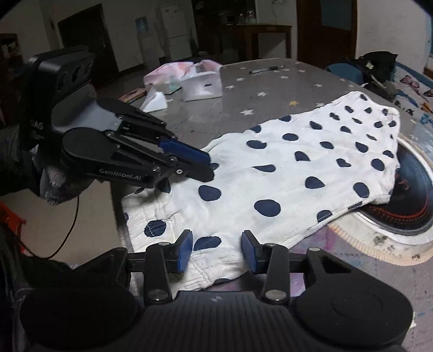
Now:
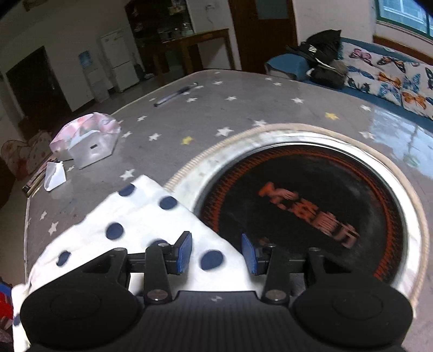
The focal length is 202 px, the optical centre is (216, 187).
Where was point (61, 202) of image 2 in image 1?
[167, 121]
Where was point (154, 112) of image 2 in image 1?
[251, 78]
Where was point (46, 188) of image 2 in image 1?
[143, 109]
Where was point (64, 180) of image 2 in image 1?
[165, 107]
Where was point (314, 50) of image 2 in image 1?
[371, 67]
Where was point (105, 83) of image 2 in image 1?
[157, 51]
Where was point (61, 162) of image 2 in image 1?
[161, 92]
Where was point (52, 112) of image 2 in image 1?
[99, 68]
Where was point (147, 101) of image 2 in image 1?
[238, 69]
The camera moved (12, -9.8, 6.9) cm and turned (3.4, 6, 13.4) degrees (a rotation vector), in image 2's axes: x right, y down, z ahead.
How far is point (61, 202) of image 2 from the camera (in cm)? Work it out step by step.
In image 1: (167, 121)
Lens distortion: too large to triangulate
Depth by eye ≈ 27.3 cm
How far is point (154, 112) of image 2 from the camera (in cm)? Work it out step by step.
In image 1: (251, 78)
Lens distortion: too large to triangulate
Depth by eye ≈ 42.9 cm
